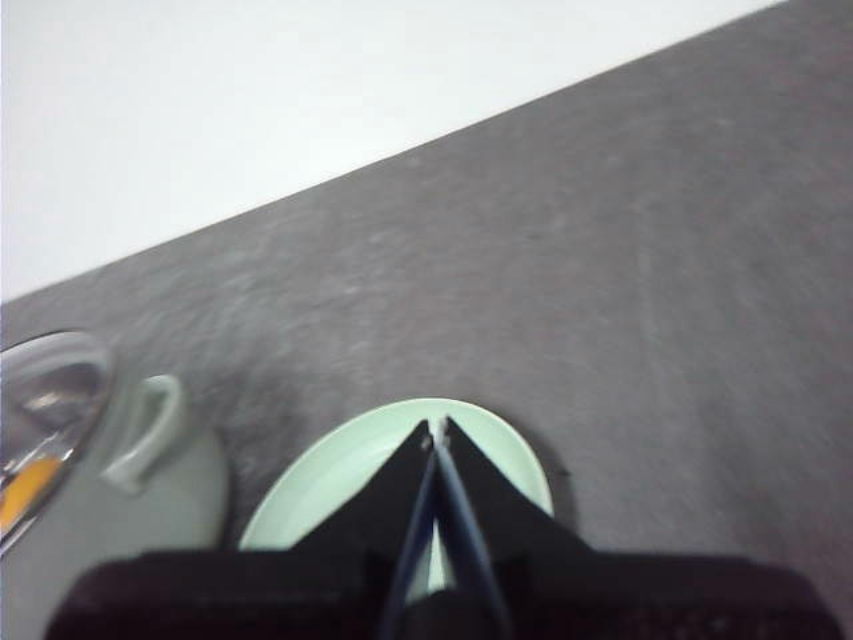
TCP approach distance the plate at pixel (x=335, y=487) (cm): 22.3
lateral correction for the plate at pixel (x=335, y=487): left
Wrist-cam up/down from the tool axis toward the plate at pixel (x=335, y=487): down
